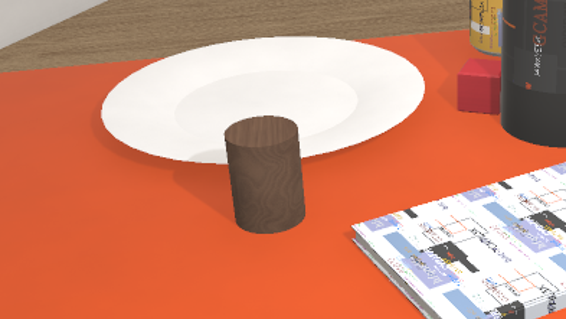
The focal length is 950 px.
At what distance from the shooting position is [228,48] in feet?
2.716

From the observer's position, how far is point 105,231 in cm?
59.3

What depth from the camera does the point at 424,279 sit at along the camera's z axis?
496mm

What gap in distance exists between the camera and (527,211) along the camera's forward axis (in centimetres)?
54.7

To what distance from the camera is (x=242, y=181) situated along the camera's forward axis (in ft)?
1.840

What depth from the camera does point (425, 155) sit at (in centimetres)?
64.6

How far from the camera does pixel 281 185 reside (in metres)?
0.560

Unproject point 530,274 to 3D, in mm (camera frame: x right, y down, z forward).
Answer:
(130, 61, 489)

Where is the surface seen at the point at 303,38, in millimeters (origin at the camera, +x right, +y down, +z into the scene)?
(18, -105, 833)

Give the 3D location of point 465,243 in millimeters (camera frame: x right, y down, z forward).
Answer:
(102, 47, 523)

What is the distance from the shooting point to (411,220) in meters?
0.551

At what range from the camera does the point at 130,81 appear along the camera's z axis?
774 millimetres
